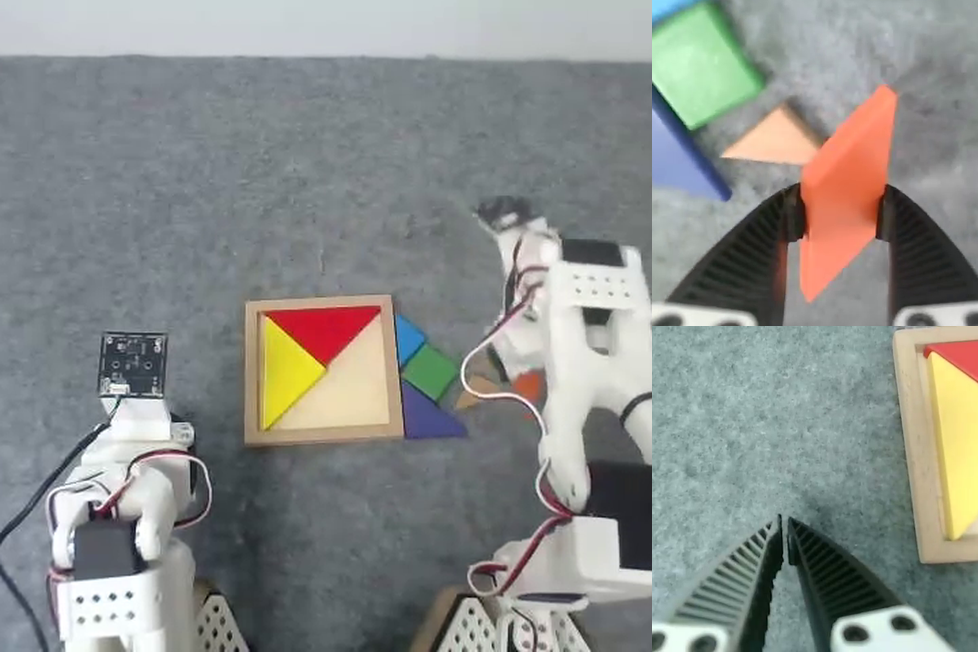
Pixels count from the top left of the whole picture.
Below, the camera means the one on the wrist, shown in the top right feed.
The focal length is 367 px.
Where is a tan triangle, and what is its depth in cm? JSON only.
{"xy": [774, 142], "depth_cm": 14.7}
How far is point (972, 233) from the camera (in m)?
0.174
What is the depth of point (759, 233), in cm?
10.0
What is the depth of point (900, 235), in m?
0.104
